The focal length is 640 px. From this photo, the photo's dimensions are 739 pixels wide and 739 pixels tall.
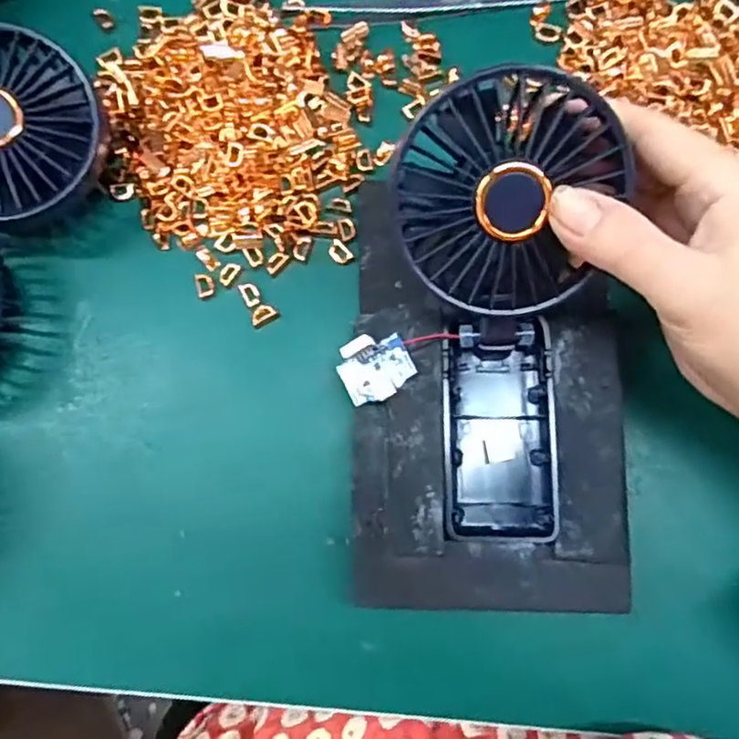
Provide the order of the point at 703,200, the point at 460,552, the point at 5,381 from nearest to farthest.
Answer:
the point at 703,200 → the point at 460,552 → the point at 5,381

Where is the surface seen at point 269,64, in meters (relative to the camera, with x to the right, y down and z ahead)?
(-0.050, -0.154, 0.325)

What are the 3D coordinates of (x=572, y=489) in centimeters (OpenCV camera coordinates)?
(8.4, 4.9, 26.5)

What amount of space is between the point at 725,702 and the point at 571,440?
15.6 centimetres

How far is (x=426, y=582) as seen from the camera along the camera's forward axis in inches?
10.53

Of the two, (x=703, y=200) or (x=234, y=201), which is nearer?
(x=703, y=200)

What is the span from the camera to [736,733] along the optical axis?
29.9cm

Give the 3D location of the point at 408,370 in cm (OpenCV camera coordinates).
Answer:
(1.6, 0.1, 27.1)

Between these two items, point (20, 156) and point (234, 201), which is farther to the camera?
point (234, 201)

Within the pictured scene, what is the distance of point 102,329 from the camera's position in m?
0.314

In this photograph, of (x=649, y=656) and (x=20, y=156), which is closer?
(x=20, y=156)

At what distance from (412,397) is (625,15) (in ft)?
0.757

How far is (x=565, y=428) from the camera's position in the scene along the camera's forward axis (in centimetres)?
26.7

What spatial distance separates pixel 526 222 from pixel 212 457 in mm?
177

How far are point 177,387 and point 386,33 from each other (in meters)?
0.209

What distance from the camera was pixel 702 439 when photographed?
11.32 inches

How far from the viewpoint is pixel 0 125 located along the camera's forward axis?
27.7 centimetres

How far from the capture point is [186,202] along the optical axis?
314 mm

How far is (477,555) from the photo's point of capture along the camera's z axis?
0.894 feet

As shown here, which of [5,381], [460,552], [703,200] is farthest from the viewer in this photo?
[5,381]

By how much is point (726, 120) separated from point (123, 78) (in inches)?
11.84

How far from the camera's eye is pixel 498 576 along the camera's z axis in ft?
0.889

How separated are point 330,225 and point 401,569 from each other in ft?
0.537
